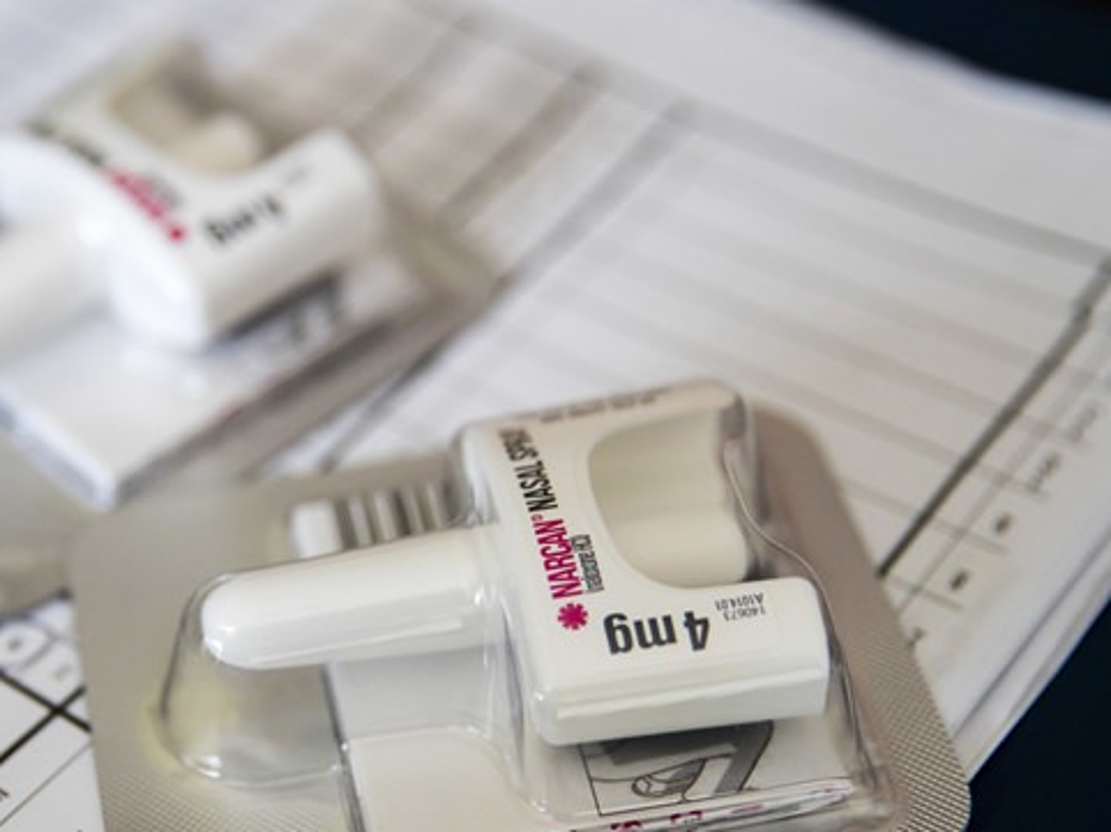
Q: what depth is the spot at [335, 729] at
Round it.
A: Its depth is about 28cm.
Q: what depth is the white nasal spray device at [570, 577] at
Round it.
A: Its depth is about 26cm.
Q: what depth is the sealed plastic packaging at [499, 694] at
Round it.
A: Its depth is about 28cm.
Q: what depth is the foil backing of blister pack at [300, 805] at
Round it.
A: Its depth is about 28cm.
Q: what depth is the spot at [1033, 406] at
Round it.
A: Its depth is about 32cm.
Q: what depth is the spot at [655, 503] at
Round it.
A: Its depth is about 28cm.
